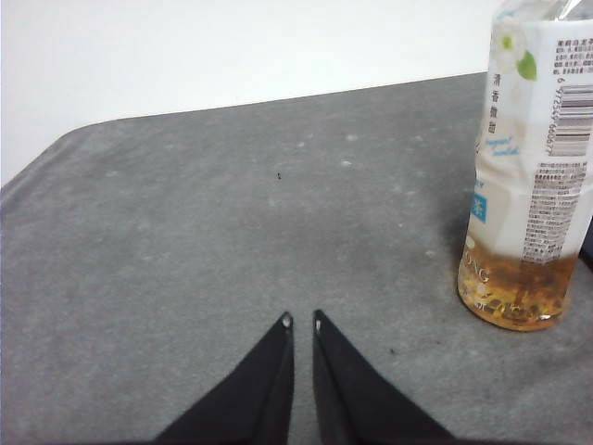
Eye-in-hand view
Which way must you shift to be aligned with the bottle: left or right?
From what I can see, right.

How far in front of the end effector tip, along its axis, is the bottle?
Around 9.2 cm forward.

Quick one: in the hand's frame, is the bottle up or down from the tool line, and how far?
Move 0.7 cm up.

